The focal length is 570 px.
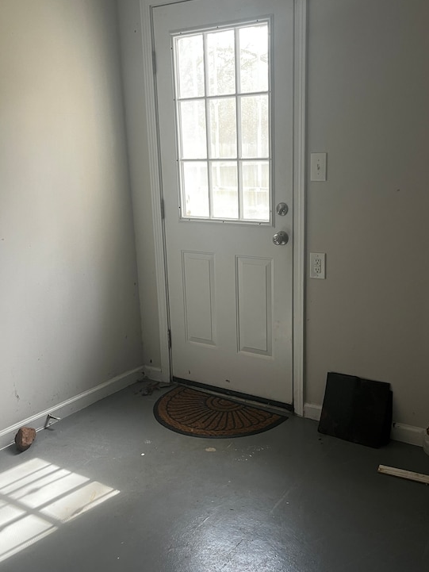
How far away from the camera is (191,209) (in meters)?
3.16

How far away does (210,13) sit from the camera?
283 centimetres

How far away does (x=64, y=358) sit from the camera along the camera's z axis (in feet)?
10.1

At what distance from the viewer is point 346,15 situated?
2.48 meters

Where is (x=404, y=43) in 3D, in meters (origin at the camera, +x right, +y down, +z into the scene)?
(0.79, -1.01, 2.37)

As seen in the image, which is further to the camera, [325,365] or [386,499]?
[325,365]

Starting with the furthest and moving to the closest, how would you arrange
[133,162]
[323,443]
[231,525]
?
[133,162], [323,443], [231,525]

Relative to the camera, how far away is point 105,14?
3.11 m

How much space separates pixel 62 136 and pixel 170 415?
1564mm

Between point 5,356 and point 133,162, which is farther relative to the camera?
point 133,162

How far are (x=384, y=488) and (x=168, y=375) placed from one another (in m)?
1.55

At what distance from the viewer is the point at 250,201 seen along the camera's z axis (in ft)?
9.62

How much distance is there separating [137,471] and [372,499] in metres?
1.02

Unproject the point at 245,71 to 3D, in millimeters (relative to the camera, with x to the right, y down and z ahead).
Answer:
(152, -1051, 2801)

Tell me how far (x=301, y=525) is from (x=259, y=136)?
70.7 inches

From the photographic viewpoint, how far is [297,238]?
2.80m

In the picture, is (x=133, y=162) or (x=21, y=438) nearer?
(x=21, y=438)

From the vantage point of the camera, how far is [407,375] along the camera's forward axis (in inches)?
103

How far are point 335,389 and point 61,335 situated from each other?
1.46 m

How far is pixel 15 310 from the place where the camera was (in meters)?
2.81

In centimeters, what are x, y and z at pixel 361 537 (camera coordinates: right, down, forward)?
(54, 91, 204)

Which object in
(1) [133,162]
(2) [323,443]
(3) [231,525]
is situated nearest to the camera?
(3) [231,525]

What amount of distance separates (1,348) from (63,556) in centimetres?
111
